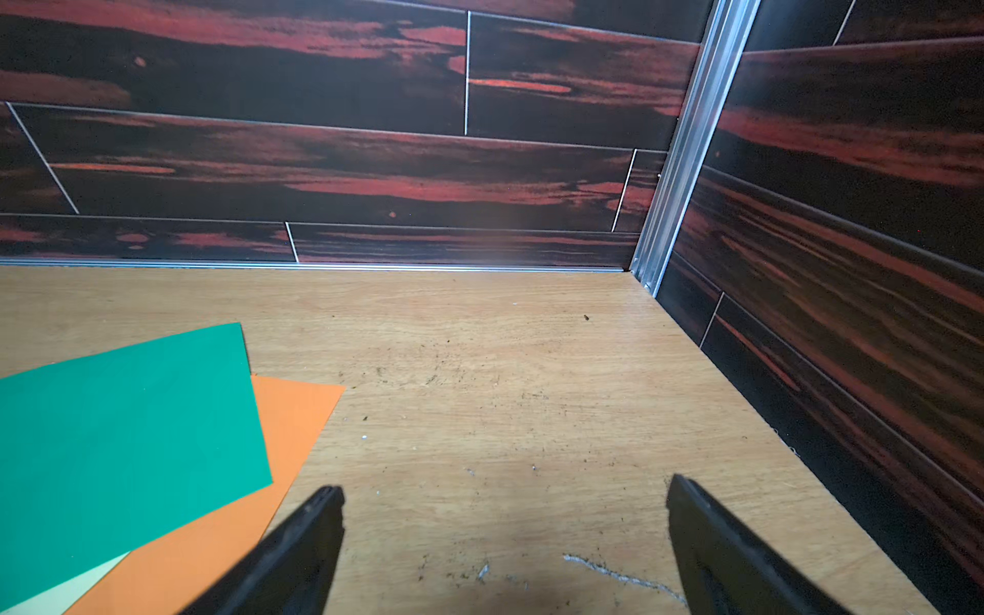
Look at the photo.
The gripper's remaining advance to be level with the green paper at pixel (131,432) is 10.6 cm.
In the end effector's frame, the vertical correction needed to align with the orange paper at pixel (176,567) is 10.0 cm down.
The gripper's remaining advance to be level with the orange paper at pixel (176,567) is 3.6 cm.
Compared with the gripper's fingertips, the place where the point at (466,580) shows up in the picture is lower.
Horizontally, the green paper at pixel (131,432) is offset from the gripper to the left.
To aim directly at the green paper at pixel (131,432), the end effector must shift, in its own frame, down.
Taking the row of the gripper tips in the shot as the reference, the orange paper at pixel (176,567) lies below it.
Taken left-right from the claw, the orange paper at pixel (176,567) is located 16.4 cm to the left.
